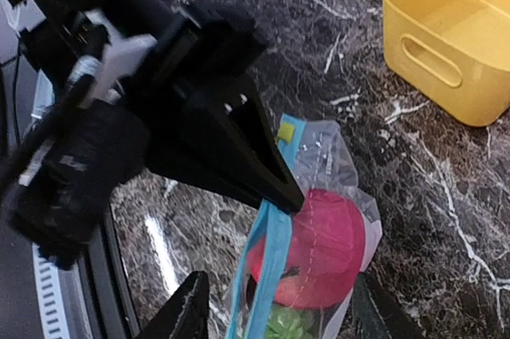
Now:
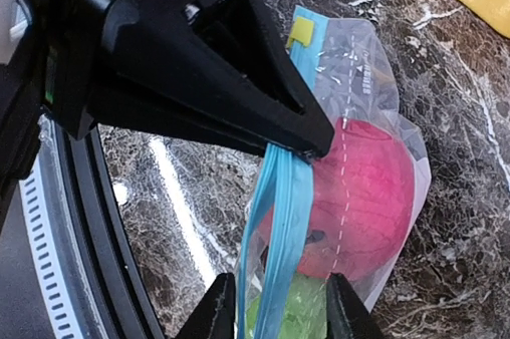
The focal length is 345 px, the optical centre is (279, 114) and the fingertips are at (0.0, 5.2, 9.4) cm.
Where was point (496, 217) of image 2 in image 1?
[456, 279]
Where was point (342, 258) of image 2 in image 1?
[310, 289]
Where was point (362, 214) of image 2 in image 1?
[325, 250]
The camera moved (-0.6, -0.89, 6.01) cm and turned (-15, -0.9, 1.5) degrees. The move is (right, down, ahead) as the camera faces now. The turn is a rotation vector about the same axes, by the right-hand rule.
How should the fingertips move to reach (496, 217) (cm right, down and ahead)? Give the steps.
Match in image 1: (456, 279)
Lens distortion: too large to triangulate
Estimated depth ≈ 24.5 cm
Right of the camera ≈ 18.5 cm
Down from the camera ≈ 8.8 cm
Offset = (right, down, depth) − fingertips = (18.5, 8.8, 24.5) − (0.0, 5.2, 9.4) = (18.5, 3.6, 15.1) cm
Would closing now pinch that exact spot? no
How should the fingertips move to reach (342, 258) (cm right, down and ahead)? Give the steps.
Match in image 1: (310, 289)
Lens distortion: too large to triangulate
Estimated depth ≈ 12.0 cm
Right of the camera ≈ 2.4 cm
Down from the camera ≈ 5.4 cm
Offset = (right, down, depth) − fingertips = (2.4, 5.4, 12.0) − (0.0, 5.2, 9.4) = (2.4, 0.2, 2.6) cm
Would closing now pinch that exact spot? no
